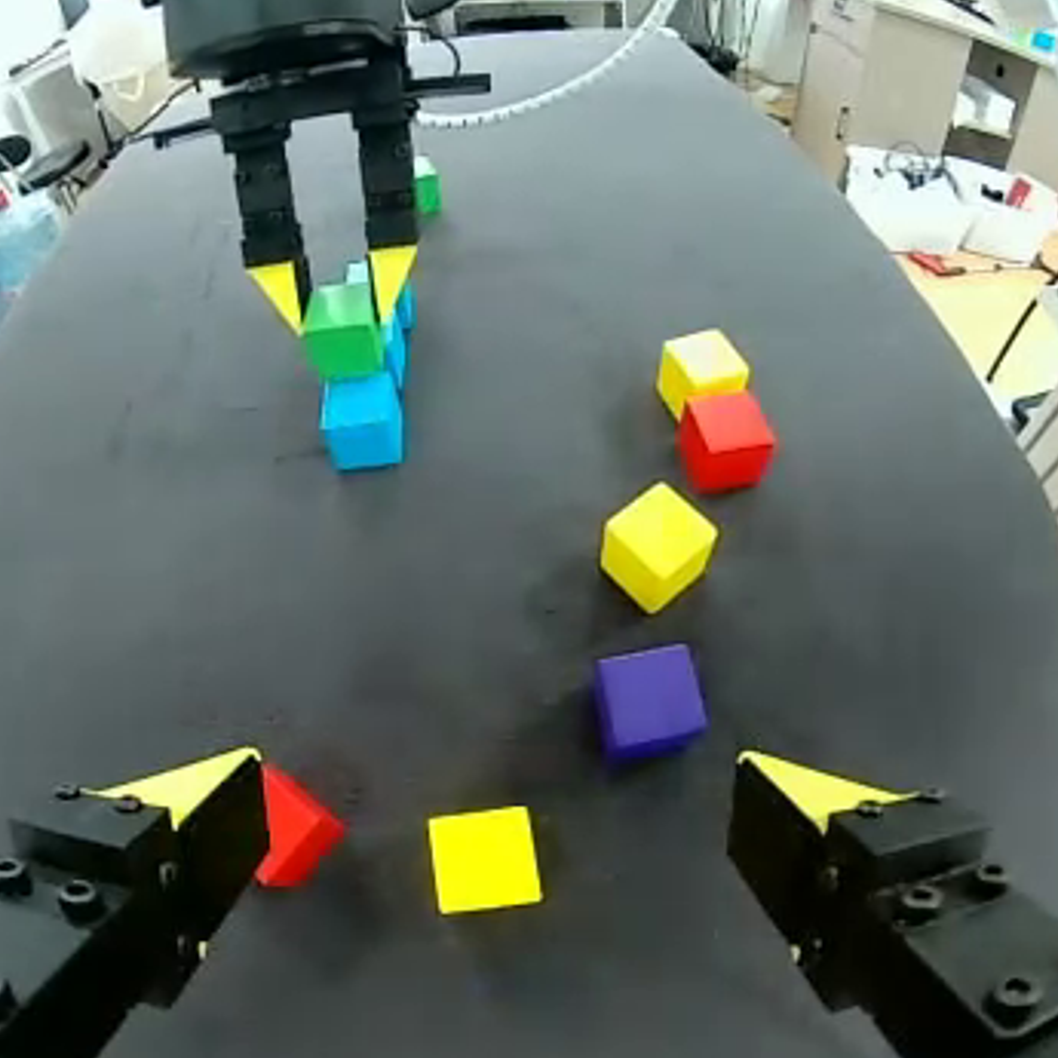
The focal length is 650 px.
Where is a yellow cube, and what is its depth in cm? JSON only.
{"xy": [483, 851], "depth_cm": 17.4}
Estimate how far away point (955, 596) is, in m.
0.231
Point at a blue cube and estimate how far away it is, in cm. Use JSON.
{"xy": [360, 406], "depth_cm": 26.7}
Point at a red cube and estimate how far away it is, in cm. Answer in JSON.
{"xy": [728, 437], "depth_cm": 24.7}
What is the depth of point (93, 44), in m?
1.264
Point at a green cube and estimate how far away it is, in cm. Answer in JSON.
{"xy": [338, 326], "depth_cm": 24.8}
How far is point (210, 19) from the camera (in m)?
0.133
